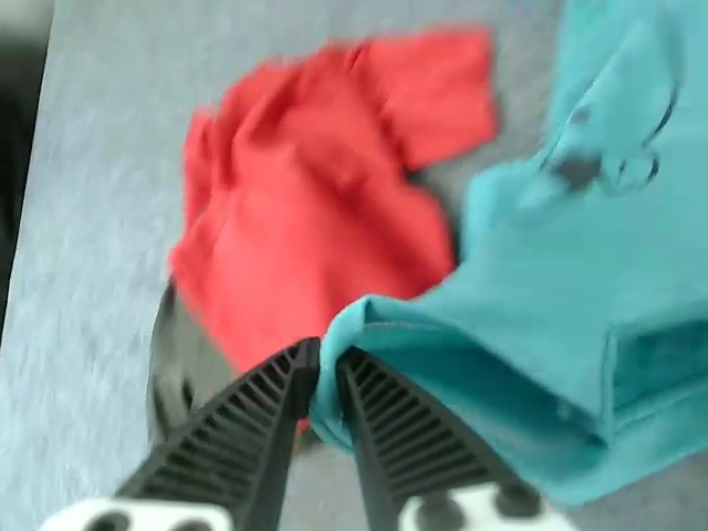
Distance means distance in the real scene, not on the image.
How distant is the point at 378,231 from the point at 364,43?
0.148m

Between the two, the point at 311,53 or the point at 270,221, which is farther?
the point at 311,53

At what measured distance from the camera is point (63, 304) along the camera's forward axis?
0.401m

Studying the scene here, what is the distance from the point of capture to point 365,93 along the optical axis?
322 millimetres

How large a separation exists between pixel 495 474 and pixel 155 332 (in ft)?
0.964

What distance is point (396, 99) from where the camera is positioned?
314 millimetres

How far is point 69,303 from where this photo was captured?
1.310ft

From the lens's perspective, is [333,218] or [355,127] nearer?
[333,218]

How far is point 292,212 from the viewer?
24.4cm

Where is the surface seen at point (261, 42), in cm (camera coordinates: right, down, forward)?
(-6.8, -16.9, 37.7)

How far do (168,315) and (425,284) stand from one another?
167 mm

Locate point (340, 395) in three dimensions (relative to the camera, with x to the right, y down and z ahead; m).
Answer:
(-0.003, 0.031, 0.121)

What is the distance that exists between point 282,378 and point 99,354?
1.054 feet

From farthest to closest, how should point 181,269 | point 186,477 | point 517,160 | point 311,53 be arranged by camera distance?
point 311,53 > point 517,160 > point 181,269 > point 186,477

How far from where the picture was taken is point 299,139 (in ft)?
0.938

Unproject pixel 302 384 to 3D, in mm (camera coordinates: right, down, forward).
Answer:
(-12, 28, 119)

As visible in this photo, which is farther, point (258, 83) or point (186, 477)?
point (258, 83)

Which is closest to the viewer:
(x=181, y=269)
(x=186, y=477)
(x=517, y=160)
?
(x=186, y=477)

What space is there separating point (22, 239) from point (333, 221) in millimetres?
331

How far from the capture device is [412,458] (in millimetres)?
89

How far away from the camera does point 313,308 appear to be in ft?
0.737

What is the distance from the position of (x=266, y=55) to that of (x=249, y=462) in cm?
34.8

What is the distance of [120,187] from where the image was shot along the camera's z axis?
40.3cm
